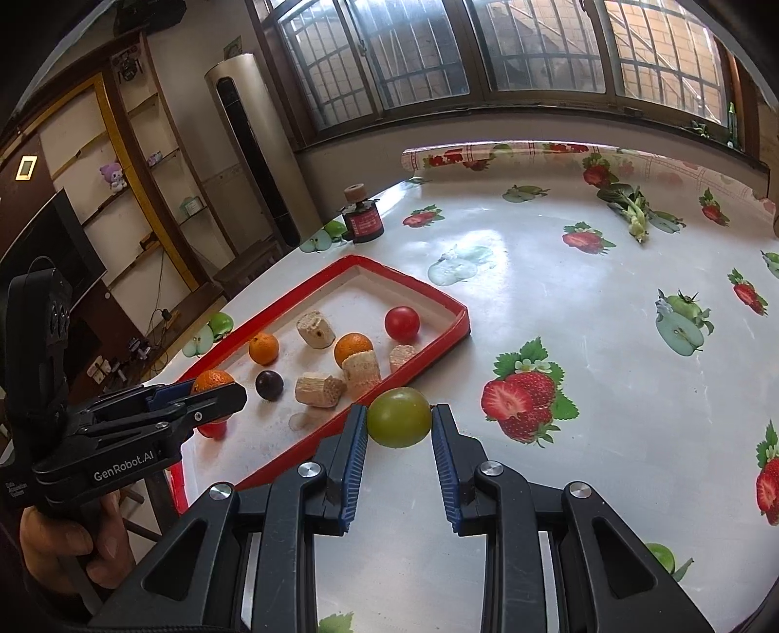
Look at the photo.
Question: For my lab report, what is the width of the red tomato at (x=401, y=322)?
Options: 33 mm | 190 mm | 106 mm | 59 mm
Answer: 33 mm

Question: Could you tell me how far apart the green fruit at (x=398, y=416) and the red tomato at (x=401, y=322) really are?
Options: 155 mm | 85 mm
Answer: 155 mm

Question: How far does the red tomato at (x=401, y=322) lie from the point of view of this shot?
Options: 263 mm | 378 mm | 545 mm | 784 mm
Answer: 263 mm

